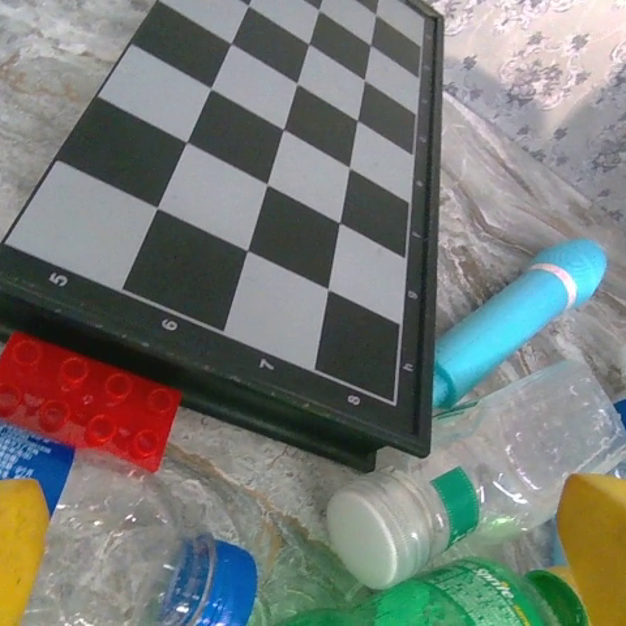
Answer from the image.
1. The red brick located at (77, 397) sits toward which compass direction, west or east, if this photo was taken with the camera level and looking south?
East
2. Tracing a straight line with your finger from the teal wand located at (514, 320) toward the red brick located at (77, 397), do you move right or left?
Left
